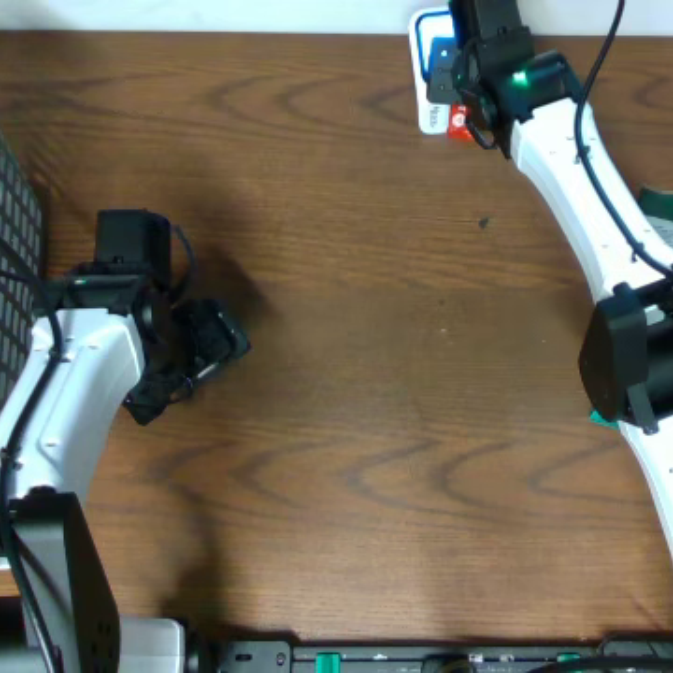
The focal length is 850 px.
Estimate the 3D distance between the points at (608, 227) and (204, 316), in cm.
37.3
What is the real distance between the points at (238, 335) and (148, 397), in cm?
9.8
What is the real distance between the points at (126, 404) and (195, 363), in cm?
8.3
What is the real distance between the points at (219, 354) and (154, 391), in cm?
6.8
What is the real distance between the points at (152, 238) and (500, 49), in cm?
33.8
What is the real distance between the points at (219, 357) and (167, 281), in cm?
10.1
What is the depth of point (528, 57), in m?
0.751
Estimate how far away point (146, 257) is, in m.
0.686
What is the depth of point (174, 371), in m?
0.744
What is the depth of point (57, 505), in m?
0.431
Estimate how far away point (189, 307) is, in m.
0.790
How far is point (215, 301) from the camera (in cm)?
81.8
